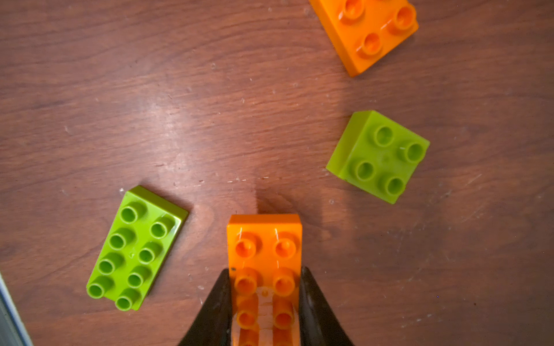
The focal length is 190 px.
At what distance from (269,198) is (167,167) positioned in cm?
5.9

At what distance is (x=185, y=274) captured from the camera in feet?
0.399

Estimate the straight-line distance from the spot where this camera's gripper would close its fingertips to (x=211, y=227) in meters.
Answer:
0.043

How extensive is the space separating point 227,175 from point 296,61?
0.218 feet

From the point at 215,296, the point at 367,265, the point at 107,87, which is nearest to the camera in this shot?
the point at 215,296

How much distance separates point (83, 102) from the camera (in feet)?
0.325

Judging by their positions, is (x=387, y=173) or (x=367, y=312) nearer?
(x=387, y=173)

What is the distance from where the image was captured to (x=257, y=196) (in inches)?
4.41

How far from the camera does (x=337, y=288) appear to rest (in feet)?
0.417

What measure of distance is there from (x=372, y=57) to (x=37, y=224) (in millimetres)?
198

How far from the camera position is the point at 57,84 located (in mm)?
97

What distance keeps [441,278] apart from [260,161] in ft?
0.461

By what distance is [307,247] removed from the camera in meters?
0.120

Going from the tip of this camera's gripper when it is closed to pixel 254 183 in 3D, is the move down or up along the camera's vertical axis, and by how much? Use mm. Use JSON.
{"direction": "up", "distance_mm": 43}

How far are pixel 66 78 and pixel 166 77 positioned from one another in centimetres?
4.9

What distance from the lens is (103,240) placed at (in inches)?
4.55

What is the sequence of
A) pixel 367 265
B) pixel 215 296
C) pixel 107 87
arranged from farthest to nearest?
pixel 367 265 > pixel 107 87 > pixel 215 296

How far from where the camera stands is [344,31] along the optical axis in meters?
0.089

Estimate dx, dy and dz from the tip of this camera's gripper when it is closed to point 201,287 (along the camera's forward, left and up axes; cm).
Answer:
(2.9, 4.3, -2.0)

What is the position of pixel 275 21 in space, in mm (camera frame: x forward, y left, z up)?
(95, -4, 67)

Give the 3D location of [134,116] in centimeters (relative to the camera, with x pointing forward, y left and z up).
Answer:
(10.1, 6.9, 2.6)

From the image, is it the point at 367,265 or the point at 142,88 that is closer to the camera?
the point at 142,88

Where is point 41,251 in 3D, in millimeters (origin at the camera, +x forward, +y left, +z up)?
(115, 135, -46)

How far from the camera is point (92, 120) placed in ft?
0.331

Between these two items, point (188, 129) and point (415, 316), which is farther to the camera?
point (415, 316)

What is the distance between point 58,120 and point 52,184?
0.111 ft

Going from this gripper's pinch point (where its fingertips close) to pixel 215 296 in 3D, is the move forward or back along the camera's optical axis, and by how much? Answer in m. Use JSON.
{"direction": "back", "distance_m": 0.020}
